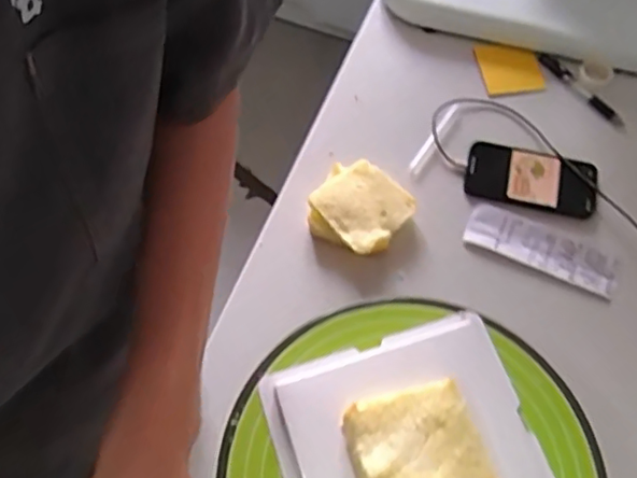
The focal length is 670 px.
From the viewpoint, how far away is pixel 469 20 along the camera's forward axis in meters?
0.86

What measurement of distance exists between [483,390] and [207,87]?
1.062 feet

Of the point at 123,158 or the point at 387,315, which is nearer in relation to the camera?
the point at 123,158

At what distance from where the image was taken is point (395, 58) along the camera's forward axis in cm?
84.5

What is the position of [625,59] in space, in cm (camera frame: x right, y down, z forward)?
(37.6, -22.0, 81.9)

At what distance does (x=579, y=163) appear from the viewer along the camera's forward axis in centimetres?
76.4

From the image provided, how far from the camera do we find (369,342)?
55.9cm

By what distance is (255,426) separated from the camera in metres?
0.53

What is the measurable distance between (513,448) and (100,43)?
1.352 ft

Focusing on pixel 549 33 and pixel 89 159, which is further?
pixel 549 33

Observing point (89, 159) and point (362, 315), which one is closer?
point (89, 159)

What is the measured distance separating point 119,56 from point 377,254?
47.8 centimetres

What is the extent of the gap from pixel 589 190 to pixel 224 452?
503 mm

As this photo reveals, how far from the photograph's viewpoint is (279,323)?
0.79 meters

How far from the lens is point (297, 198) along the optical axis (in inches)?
31.38

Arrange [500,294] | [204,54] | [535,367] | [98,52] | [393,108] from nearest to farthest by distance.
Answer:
[98,52] → [204,54] → [535,367] → [500,294] → [393,108]

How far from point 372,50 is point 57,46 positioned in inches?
24.77

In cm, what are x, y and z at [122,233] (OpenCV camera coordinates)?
(-10.6, -0.3, 36.2)

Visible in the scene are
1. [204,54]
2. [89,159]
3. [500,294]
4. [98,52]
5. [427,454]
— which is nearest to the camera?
[98,52]

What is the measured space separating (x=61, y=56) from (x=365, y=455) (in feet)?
1.11

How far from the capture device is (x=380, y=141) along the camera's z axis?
2.613 ft

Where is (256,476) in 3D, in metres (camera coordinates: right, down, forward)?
(-0.047, 0.181, 0.509)

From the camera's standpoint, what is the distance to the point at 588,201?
0.76 metres
